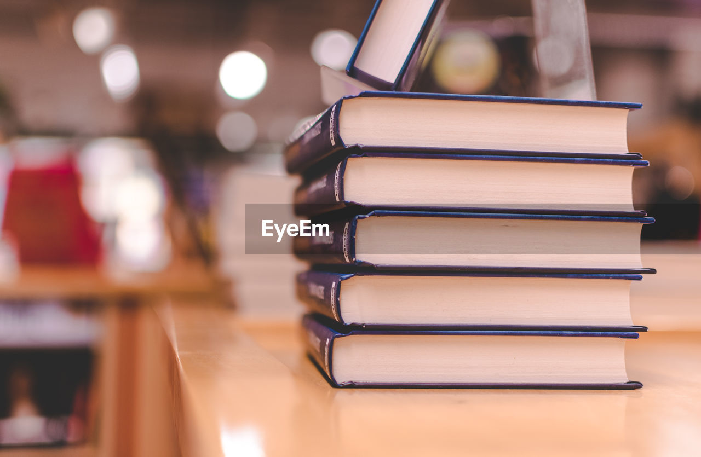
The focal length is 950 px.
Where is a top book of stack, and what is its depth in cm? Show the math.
Position in the image: (461, 127)
Edge pixels: (293, 133), (624, 125)
Apparent size = √((624 - 293)² + (133 - 125)²) = 331 px
Real size ≈ 17.5 cm
Depth = focal length × real size / apparent size = 950 × 17.5 / 331 = 50.2 cm
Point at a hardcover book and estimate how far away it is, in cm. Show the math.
Position in the image: (478, 241)
Edge pixels: (296, 241), (638, 244)
Apparent size = √((638 - 296)² + (244 - 241)²) = 342 px
Real size ≈ 17.9 cm
Depth = focal length × real size / apparent size = 950 × 17.9 / 342 = 49.7 cm
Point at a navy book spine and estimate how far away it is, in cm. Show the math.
Position in the image: (314, 141)
Edge pixels: (287, 169), (343, 99)
Apparent size = √((343 - 287)² + (169 - 99)²) = 90 px
Real size ≈ 5.1 cm
Depth = focal length × real size / apparent size = 950 × 5.1 / 90 = 53.8 cm
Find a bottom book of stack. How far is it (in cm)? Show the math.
Position in the image: (468, 329)
Edge pixels: (303, 320), (645, 329)
Apparent size = √((645 - 303)² + (329 - 320)²) = 342 px
Real size ≈ 18.0 cm
Depth = focal length × real size / apparent size = 950 × 18.0 / 342 = 50.0 cm
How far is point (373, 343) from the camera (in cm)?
49.2
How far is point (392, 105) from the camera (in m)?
0.49
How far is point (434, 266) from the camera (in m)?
0.49
